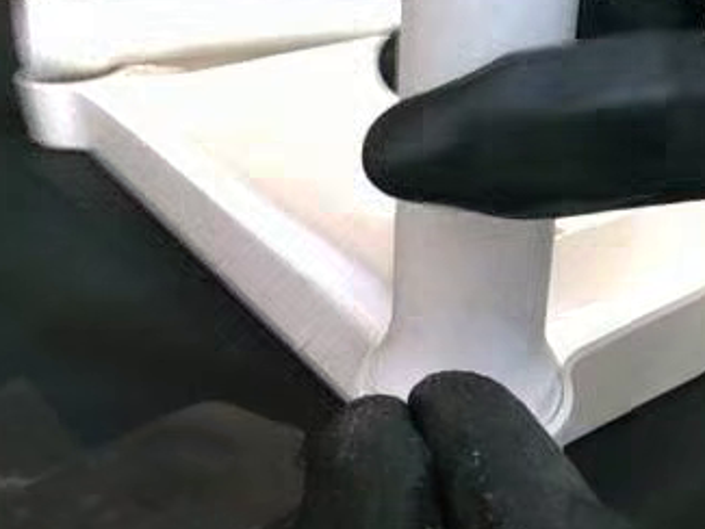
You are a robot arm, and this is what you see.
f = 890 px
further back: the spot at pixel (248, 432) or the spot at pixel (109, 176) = spot at pixel (109, 176)
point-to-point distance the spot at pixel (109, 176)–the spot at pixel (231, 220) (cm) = 11.8
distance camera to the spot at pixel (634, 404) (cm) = 23.9
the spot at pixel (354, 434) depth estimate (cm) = 8.1
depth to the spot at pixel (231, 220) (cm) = 29.4
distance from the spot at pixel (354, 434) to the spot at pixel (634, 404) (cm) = 17.8
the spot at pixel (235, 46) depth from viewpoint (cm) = 42.8
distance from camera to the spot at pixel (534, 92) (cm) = 12.9
